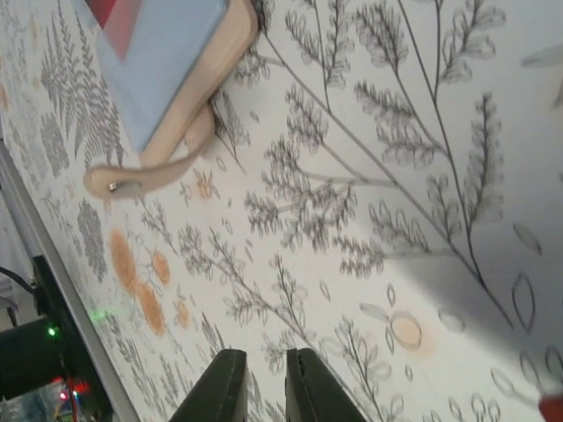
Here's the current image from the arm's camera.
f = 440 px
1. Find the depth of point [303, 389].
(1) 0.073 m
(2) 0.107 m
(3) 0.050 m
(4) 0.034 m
(1)
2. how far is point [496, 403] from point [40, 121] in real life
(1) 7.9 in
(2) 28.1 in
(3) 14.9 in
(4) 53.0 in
(3)
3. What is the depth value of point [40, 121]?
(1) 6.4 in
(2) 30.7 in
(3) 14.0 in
(3)
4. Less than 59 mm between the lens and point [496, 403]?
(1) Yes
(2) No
(2)
